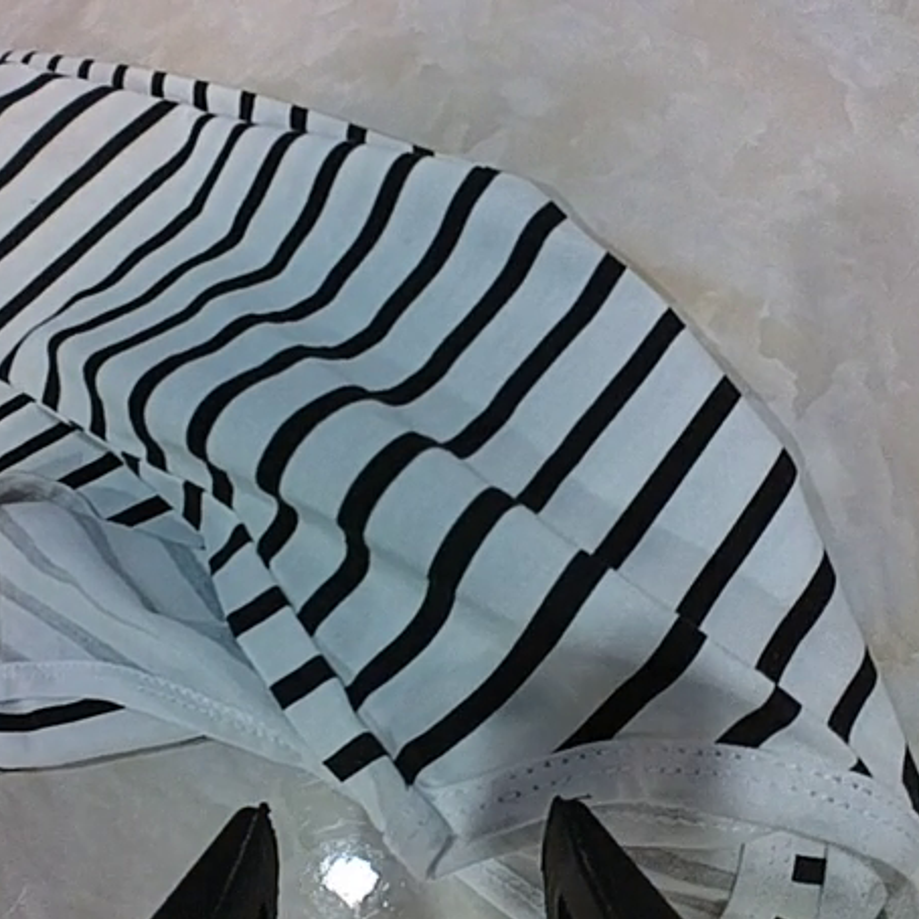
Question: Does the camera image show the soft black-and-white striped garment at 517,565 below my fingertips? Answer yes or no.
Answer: No.

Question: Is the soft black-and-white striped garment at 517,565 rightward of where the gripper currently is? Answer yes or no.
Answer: Yes

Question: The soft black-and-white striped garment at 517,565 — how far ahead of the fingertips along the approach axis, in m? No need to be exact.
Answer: Along the gripper's pointing direction, the soft black-and-white striped garment at 517,565 lies ahead of the fingertips by 0.04 m.

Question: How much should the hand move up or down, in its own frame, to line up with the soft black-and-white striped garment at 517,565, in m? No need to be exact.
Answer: In the tool frame, the vertical correction needed to align with the soft black-and-white striped garment at 517,565 is 0.02 m up.

